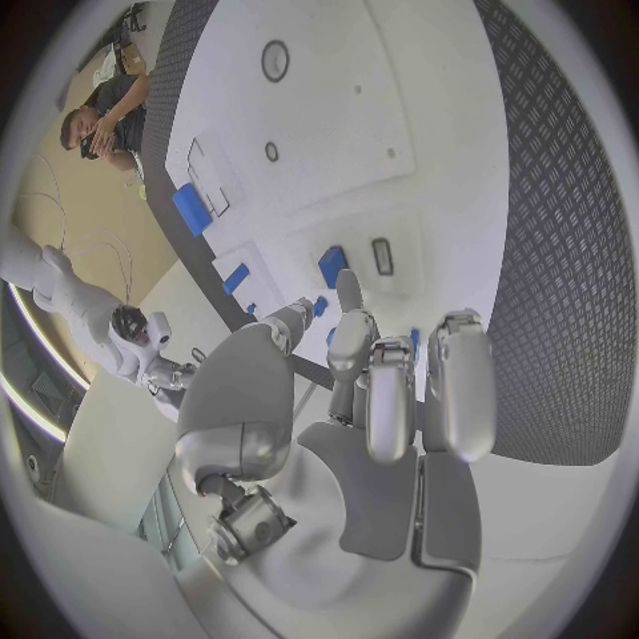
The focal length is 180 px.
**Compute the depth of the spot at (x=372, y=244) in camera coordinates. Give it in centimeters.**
11.3 centimeters.

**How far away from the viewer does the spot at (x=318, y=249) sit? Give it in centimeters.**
14.4 centimeters.

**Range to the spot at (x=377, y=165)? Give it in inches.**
3.1 inches.

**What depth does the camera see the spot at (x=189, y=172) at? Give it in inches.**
6.2 inches.

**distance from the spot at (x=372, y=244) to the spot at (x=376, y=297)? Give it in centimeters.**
4.7 centimeters.

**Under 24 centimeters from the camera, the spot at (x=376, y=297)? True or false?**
True.

